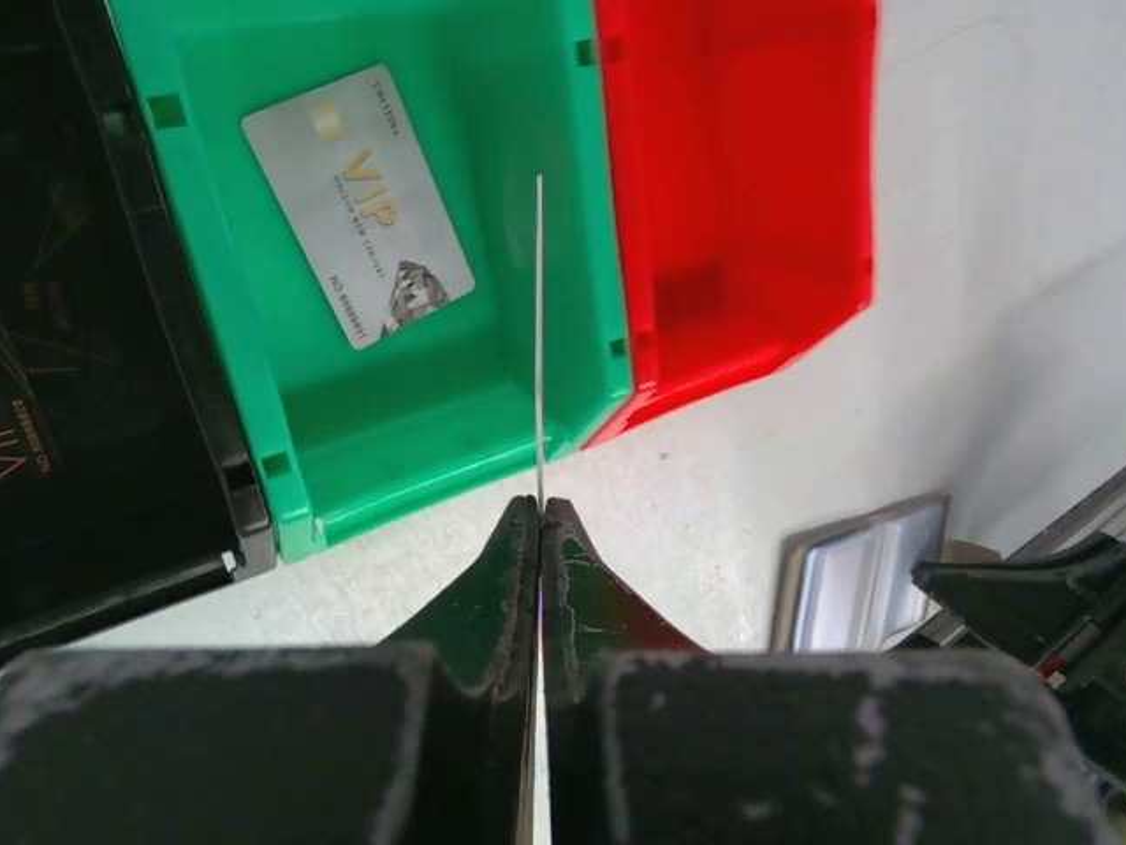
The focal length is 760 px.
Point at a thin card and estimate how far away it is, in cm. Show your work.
Pixel: (335, 145)
Edges: (312, 92), (418, 318)
Size in the image = √((418 − 312)² + (318 − 92)²) = 250 px
Actual size ≈ 8.5 cm
Distance = focal length × actual size ÷ size in the image = 760 × 8.5 ÷ 250 = 25.8 cm
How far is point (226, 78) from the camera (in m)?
0.238
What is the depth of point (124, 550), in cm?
24.9
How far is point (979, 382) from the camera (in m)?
0.507
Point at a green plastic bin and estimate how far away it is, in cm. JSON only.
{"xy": [387, 423], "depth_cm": 29.3}
